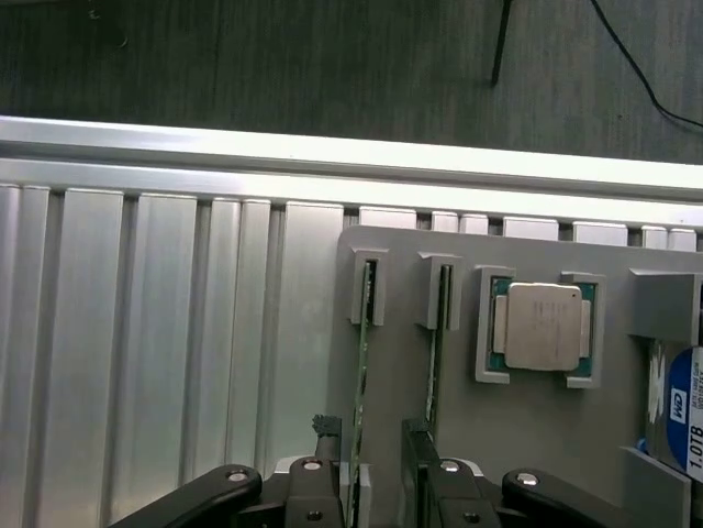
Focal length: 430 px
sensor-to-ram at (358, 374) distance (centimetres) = 20.5
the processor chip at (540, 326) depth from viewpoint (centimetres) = 21.5
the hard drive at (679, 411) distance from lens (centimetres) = 20.3
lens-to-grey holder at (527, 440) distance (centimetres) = 22.5
